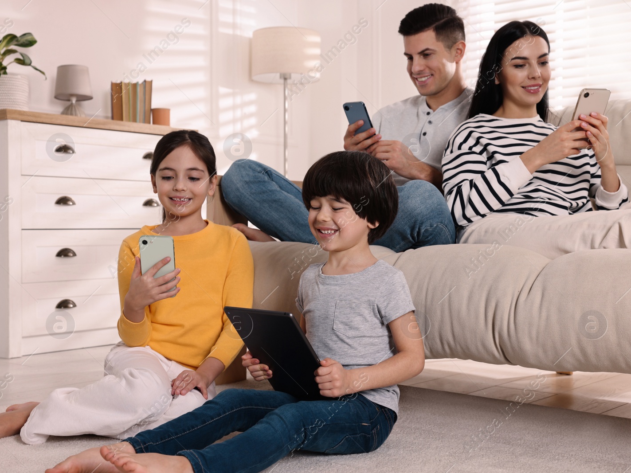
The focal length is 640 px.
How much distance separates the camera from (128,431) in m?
1.11

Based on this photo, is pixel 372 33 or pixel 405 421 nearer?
pixel 405 421

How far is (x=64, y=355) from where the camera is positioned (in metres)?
2.20

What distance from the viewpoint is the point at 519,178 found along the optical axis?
1.33 meters

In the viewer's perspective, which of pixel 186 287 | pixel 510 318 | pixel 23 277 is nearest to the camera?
pixel 510 318

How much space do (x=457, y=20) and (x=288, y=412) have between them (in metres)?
1.28

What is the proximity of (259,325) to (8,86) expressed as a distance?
6.03 ft

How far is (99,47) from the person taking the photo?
2893mm

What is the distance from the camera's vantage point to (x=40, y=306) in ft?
7.34

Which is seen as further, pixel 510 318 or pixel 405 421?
pixel 405 421

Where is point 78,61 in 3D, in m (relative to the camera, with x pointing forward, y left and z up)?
(2.82, 1.04, 0.77)

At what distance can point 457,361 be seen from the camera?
2043mm

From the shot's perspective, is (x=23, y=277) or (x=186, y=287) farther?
(x=23, y=277)

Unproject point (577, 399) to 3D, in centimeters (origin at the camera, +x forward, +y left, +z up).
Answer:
(152, -63, -39)

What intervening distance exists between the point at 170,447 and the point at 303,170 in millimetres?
3011

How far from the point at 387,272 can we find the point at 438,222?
0.28 meters

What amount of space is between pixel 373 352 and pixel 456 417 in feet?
1.18

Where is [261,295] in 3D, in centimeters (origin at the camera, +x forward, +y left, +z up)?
(136, 11, -13)

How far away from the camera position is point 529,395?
5.11 ft

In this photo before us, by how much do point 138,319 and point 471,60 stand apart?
265 cm

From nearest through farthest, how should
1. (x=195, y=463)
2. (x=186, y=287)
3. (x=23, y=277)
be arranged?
1. (x=195, y=463)
2. (x=186, y=287)
3. (x=23, y=277)

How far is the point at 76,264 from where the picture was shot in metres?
2.35

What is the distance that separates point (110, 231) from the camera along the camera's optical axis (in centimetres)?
244
